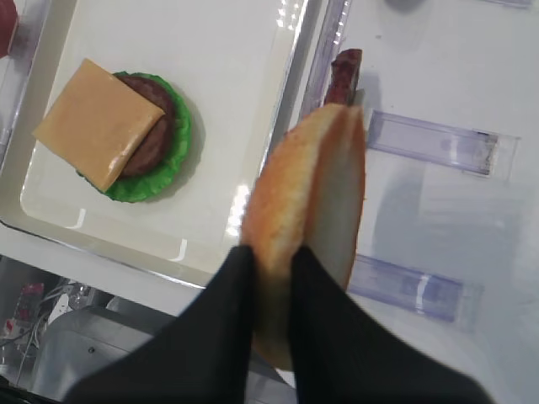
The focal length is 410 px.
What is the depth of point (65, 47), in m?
0.428
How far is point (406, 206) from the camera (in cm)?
35.7
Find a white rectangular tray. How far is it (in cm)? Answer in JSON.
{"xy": [225, 54], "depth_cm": 39.6}
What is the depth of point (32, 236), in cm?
41.8
